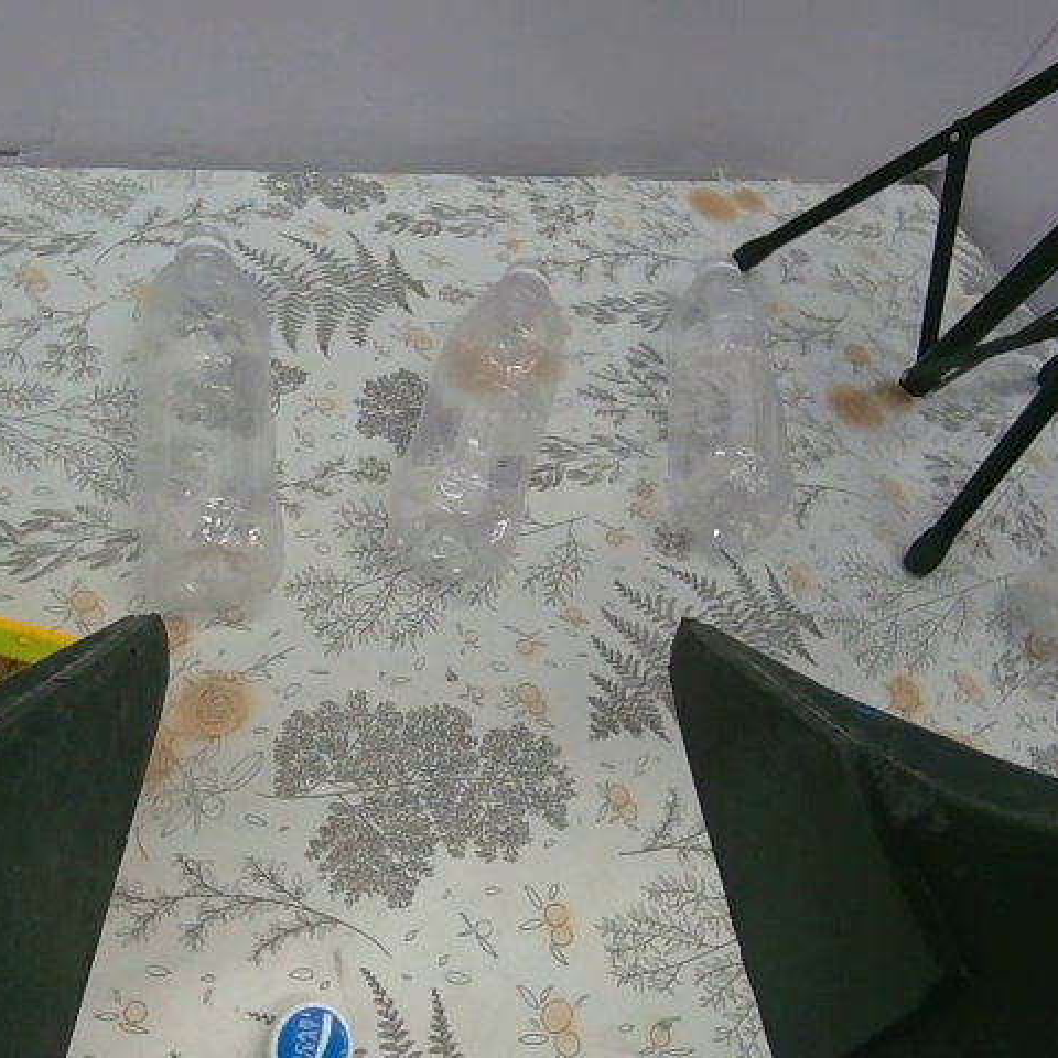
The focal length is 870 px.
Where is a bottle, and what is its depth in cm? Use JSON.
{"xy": [457, 494], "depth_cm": 44.4}
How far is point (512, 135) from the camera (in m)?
0.617
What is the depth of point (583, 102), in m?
0.612
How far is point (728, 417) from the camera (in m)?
0.489
